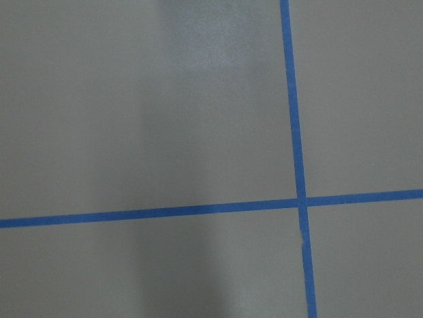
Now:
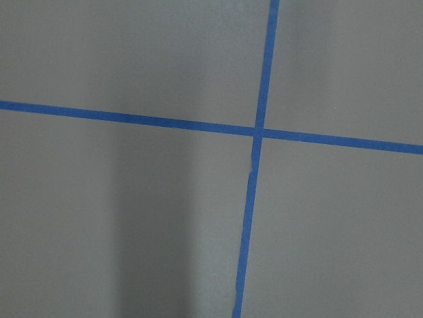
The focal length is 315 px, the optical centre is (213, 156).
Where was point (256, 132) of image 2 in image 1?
[299, 202]
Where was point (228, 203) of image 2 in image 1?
[286, 282]
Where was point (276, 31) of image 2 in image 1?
[298, 101]
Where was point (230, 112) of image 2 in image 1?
[270, 187]
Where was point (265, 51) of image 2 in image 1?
[292, 122]
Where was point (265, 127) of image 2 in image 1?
[307, 196]
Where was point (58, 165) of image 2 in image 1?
[103, 273]
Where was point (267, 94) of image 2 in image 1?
[302, 163]
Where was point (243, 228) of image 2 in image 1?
[307, 306]
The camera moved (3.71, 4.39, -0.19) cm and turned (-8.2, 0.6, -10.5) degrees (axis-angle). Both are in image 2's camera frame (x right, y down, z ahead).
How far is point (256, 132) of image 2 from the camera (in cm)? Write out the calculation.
Same point in image 1: (299, 202)
Lens distortion: small
Without the rotation = (299, 202) rotated by (8.2, -0.6, 10.5) degrees = (289, 171)
Parallax in y = 171 - 132 = 39 px
Pixels from centre = 171 - 156 = 15 px
Depth = (focal length * move down - pixels from centre * move ahead) / parallax = (315 * 4.39 - 15 * (-0.19)) / 39 = (1382.85 - (-2.85)) / 39 = 1385.7 / 39 = 35.5 cm
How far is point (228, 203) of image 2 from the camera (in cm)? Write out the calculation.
Same point in image 1: (286, 282)
Lens distortion: small
Without the rotation = (286, 282) rotated by (8.2, -0.6, 10.5) degrees = (260, 242)
Parallax in y = 242 - 203 = 39 px
Pixels from centre = 242 - 156 = 86 px
Depth = (focal length * move down - pixels from centre * move ahead) / parallax = (315 * 4.39 - 86 * (-0.19)) / 39 = (1382.85 - (-16.34)) / 39 = 1399.19 / 39 = 35.9 cm
